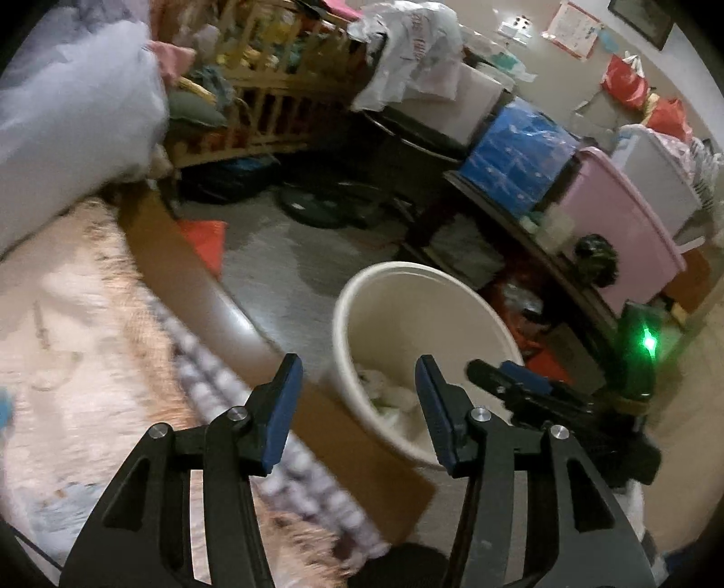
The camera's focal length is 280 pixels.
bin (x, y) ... <362, 289>
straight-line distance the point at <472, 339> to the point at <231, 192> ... 38.9 inches
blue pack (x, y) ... <520, 158>
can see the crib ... Yes
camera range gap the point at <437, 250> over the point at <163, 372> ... 34.6 inches
